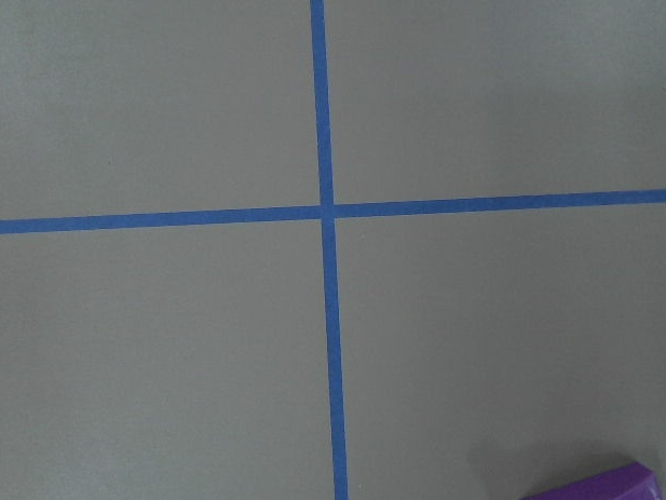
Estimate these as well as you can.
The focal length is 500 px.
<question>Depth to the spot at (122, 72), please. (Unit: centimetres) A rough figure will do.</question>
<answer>37cm.</answer>
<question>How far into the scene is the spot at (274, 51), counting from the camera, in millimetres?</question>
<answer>372mm.</answer>
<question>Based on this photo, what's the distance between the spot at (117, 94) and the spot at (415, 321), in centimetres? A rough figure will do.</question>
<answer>28cm.</answer>
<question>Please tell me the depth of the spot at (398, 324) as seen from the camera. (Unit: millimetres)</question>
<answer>368mm.</answer>
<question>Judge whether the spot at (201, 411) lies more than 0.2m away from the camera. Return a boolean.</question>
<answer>True</answer>
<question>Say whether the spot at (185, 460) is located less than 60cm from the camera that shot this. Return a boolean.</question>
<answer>True</answer>
